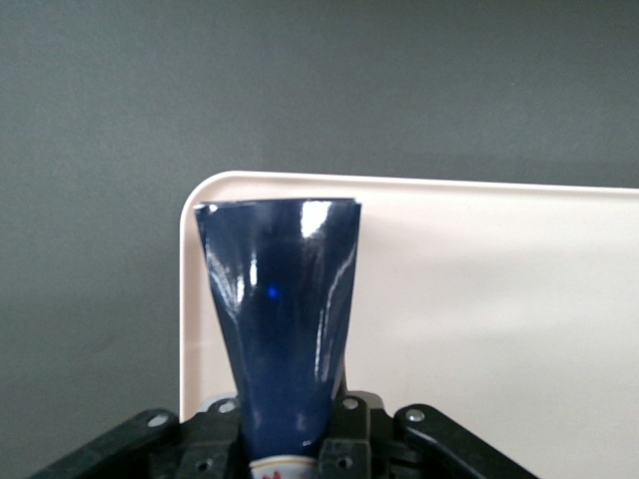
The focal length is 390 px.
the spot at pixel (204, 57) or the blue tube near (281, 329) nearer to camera the blue tube near (281, 329)
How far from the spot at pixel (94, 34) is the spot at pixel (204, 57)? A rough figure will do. about 6 centimeters
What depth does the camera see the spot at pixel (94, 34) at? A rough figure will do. about 23 centimeters
